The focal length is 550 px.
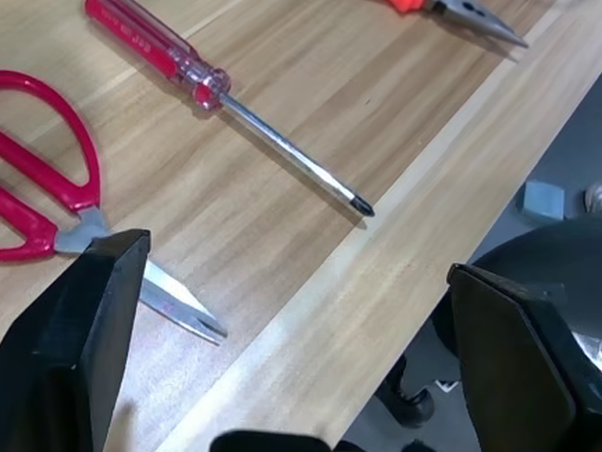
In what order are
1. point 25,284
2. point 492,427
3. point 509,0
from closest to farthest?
point 492,427 → point 25,284 → point 509,0

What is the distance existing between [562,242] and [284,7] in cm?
27.8

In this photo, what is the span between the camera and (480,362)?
106 millimetres

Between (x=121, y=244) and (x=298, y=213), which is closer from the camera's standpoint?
(x=121, y=244)

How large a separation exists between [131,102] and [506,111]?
0.20m

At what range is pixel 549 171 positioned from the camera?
42.92 inches

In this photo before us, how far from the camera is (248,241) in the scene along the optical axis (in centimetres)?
24.9

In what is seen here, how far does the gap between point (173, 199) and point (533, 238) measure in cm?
33.7

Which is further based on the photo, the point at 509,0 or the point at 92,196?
the point at 509,0

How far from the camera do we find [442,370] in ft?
2.33

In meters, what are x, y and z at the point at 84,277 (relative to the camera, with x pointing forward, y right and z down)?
(0.098, -0.040, 0.009)

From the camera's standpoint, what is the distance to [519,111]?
0.31m

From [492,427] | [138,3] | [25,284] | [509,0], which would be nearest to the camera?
[492,427]

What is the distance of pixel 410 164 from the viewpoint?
0.28 m

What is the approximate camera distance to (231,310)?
232 mm

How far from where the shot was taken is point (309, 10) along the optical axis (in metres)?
0.33

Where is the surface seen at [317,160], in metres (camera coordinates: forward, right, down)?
(0.276, 0.007, -0.032)

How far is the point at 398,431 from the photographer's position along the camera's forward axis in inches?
30.79

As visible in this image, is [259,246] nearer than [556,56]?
Yes

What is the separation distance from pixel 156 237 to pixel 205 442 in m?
0.09

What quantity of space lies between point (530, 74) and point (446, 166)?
9.2cm

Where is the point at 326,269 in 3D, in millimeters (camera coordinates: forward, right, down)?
(249, 10, 20)

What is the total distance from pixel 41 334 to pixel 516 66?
0.32m
